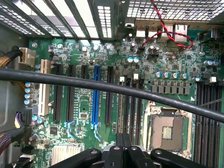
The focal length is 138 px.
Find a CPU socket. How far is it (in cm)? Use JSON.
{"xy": [166, 132], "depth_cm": 22.0}
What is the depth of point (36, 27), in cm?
18.7
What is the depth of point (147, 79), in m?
0.22
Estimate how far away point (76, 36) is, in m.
0.22
